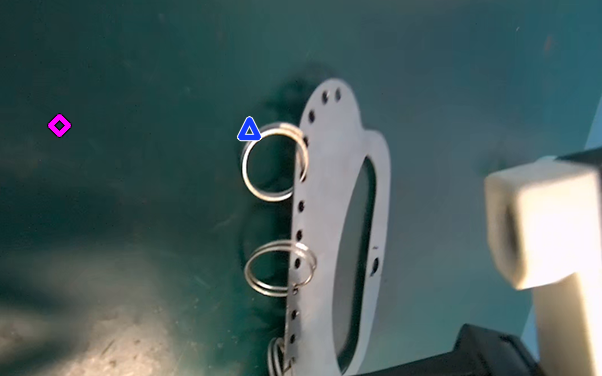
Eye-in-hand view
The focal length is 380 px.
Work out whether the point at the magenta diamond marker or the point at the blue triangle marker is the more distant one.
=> The point at the blue triangle marker.
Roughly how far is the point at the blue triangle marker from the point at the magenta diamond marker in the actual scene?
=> 5.3 cm.
